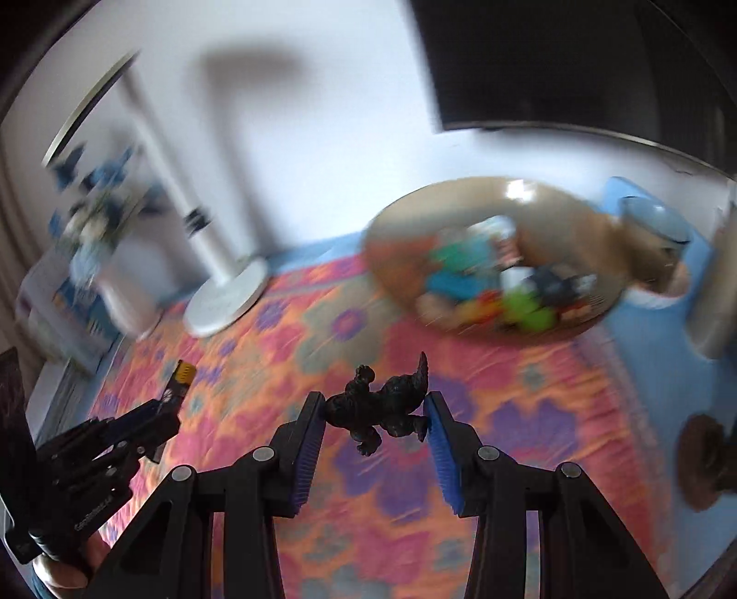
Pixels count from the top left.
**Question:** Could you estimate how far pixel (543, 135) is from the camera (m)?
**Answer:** 0.315

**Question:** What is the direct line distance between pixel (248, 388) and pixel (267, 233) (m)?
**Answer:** 0.296

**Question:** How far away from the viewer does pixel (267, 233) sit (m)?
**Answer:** 0.455

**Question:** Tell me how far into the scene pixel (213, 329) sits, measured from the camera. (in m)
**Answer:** 0.350

